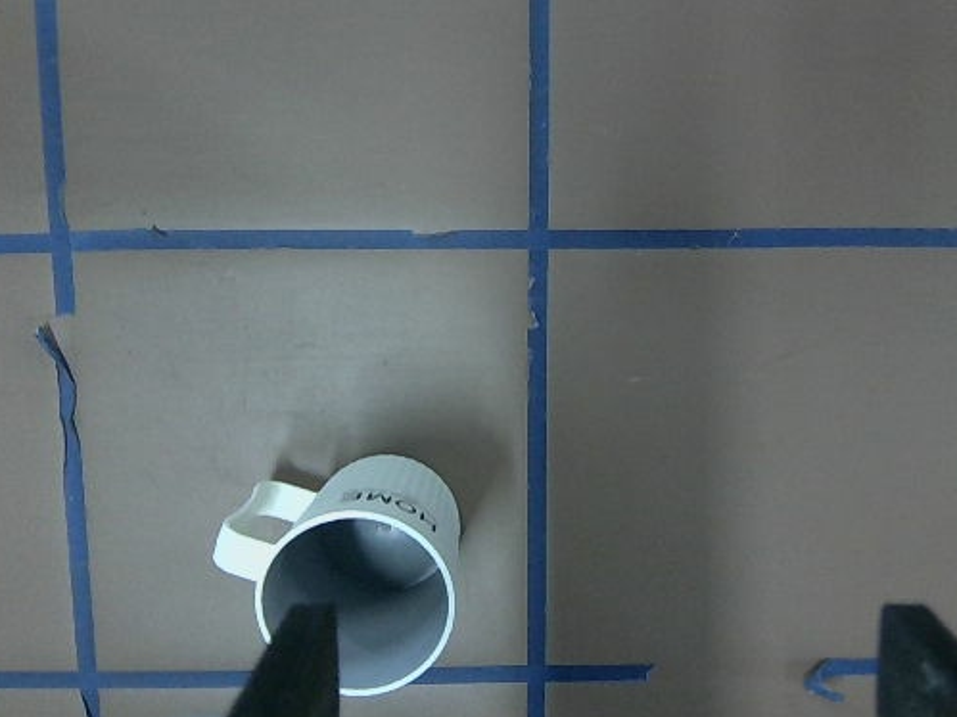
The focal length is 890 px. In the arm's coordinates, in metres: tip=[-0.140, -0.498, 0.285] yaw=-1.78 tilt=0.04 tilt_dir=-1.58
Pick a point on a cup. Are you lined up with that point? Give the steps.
Cup: pixel (367, 545)
Going straight down, the gripper lands at: (540, 358)
Gap right in the picture ≈ -0.093 m
Gap up in the picture ≈ -0.097 m
Picture right, in the arm's axes = (cos(yaw), sin(yaw)) = (cos(-1.78), sin(-1.78)) = (-0.208, -0.978)
Picture up, in the arm's axes = (-sin(yaw), cos(yaw)) = (0.978, -0.208)
Move = gap right × picture right + gap up × picture up = -0.093 × (-0.208, -0.978) + (-0.097) × (0.978, -0.208) = (-0.076, 0.111) m
Target = tip + move = (-0.140, -0.498) + (-0.076, 0.111) = (-0.216, -0.387) m
Distance to move = √((-0.076)² + 0.111²) = 0.135 m
Lined up (within 0.02 m)? 0.135 ≥ 0.02, so no
